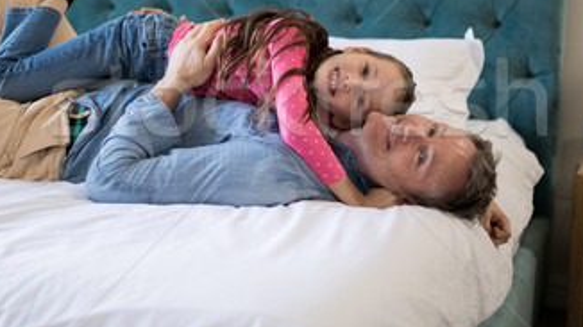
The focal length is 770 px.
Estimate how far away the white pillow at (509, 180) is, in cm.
202.0
